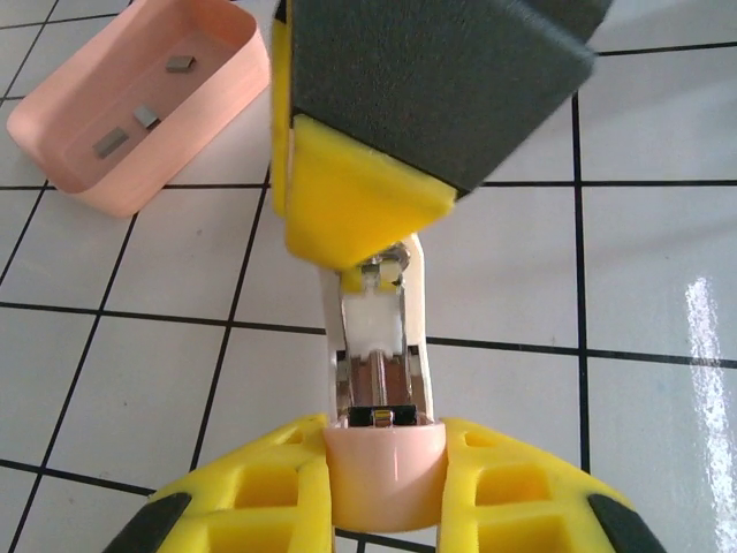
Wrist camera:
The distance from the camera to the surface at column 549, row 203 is 10 inches.
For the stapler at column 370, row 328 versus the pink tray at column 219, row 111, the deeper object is the pink tray.
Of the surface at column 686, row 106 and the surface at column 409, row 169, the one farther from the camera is the surface at column 686, row 106.
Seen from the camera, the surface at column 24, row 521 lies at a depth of 10 inches.
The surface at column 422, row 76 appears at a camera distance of 3 inches.
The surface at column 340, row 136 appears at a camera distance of 3 inches.
